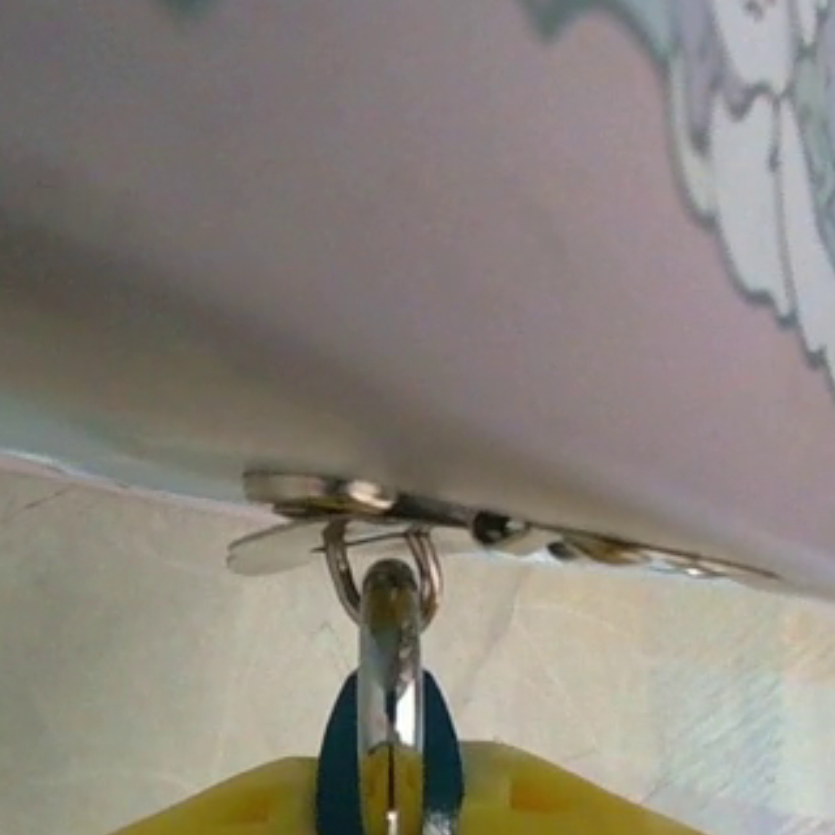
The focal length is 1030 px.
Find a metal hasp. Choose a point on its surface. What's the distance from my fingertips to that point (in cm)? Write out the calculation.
Where the fingertips would meet: at (393, 808), depth ≈ 9.3 cm
Metal hasp: at (390, 768), depth ≈ 7.5 cm
Ahead = object depth - fingertip depth = 7.5 - 9.3 = -1.8 cm
Right of the fingertips ≈ 0.0 cm
Down from the fingertips ≈ -1.0 cm
Straight-line distance = √(ahead² + right² + down²) = √((-1.8)² + 0.0² + (-1.0)²) = 2.1 cm
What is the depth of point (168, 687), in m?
0.118
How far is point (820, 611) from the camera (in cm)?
41.0
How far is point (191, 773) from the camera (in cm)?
12.2
